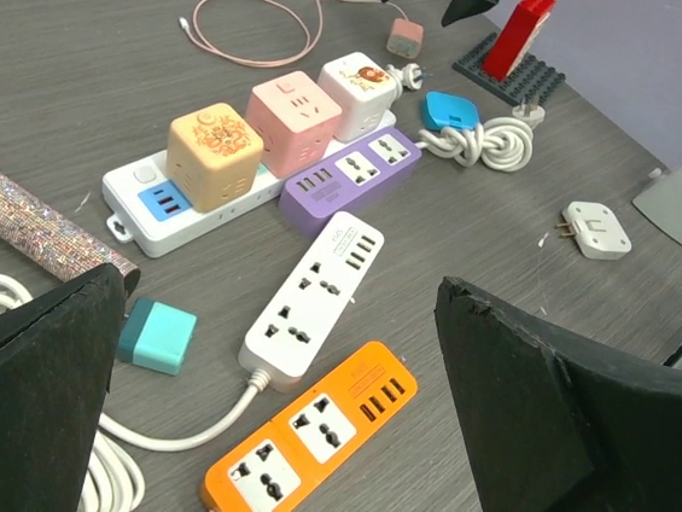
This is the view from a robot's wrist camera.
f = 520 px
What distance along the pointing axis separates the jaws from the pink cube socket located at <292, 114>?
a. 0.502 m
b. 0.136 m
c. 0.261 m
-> c
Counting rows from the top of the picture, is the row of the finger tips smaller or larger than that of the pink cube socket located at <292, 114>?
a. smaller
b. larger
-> b
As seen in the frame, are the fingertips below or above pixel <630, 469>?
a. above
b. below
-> a
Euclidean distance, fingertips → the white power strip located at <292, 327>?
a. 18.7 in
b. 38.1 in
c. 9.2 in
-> c
